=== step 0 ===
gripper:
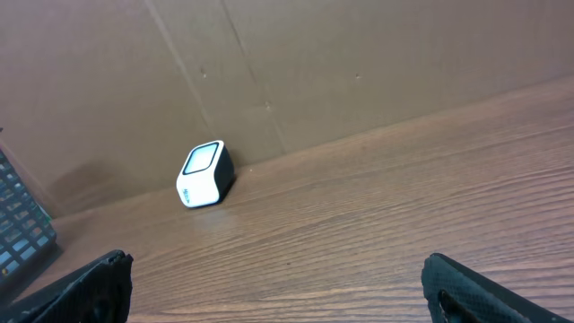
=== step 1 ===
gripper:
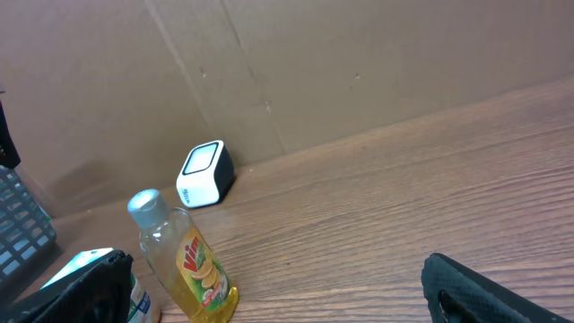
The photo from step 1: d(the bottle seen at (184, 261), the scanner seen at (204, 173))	29.2 centimetres
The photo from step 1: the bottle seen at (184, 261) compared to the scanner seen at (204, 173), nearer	the bottle
